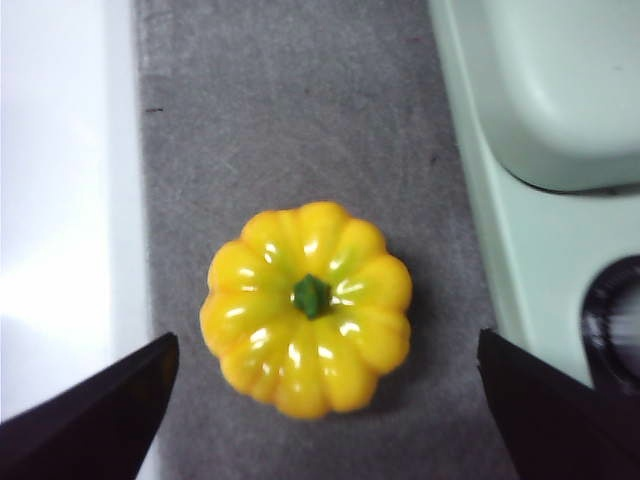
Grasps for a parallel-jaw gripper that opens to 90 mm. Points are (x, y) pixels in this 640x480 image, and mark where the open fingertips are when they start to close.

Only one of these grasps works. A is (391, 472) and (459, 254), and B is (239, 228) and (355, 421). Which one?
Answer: B

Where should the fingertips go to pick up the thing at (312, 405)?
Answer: [[212, 369], [400, 247]]

